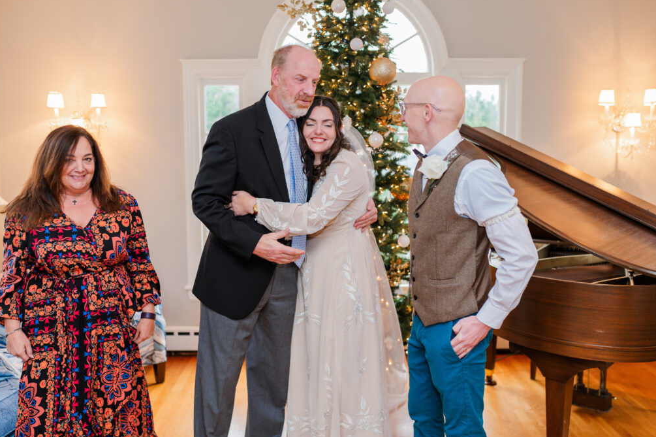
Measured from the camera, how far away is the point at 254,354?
241 centimetres

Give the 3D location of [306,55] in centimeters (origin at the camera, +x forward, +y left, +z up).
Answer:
(225, 9, 70)

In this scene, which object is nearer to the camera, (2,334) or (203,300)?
(203,300)

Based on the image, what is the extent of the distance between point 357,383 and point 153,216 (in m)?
3.37

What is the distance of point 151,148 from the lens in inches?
195

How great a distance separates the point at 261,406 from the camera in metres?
2.49

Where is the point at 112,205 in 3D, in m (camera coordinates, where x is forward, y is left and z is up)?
(2.27, 0.94, 0.06)

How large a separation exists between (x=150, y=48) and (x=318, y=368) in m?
3.76

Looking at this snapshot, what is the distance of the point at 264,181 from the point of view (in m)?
2.26

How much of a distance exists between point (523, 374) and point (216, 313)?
3.18 metres

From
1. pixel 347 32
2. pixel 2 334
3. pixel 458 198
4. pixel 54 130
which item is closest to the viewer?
pixel 458 198

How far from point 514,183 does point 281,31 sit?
300 centimetres

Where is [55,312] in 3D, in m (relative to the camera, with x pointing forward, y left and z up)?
(2.13, 1.12, -0.39)

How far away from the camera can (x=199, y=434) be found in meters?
2.33

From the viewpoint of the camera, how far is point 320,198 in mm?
2211

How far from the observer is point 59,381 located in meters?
2.13

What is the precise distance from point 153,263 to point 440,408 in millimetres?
3644

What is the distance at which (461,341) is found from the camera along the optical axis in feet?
6.25

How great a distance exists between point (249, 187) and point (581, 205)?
1.79m

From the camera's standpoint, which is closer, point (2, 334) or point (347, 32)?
point (2, 334)

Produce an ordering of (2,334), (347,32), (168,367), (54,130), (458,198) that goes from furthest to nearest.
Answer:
1. (168,367)
2. (347,32)
3. (2,334)
4. (54,130)
5. (458,198)

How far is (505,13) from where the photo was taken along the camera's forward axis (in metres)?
4.90
